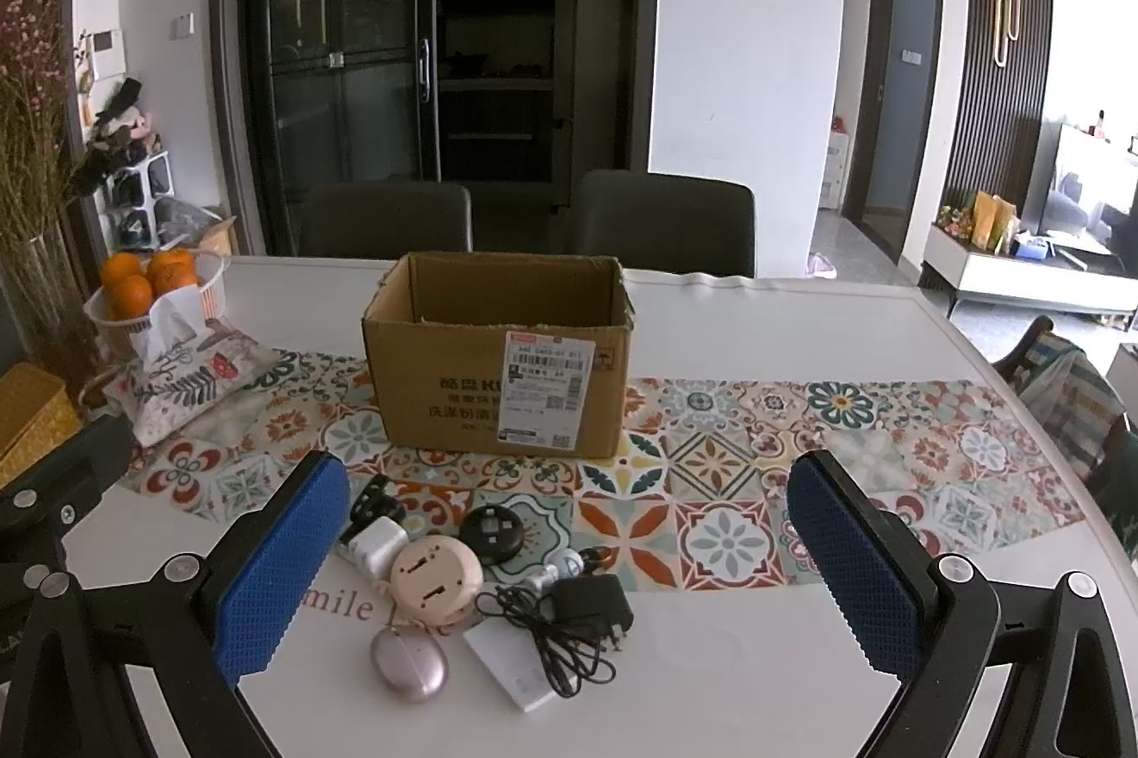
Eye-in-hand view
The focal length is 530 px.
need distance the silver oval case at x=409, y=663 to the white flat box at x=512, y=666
roughly 70 millimetres
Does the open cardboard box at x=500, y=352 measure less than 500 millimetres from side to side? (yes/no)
yes
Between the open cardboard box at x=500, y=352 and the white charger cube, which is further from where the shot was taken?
the open cardboard box
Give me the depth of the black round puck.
roughly 397 millimetres
